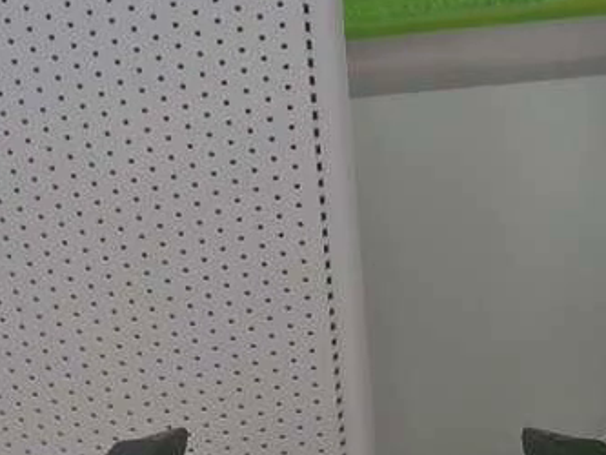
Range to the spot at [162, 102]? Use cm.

59.6 cm

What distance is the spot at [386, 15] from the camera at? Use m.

1.074 m

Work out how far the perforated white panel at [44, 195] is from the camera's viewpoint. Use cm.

61.5 cm

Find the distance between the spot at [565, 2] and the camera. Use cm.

105.1 cm

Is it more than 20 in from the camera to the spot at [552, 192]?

Yep

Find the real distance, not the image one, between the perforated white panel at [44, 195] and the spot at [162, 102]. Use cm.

13.0 cm

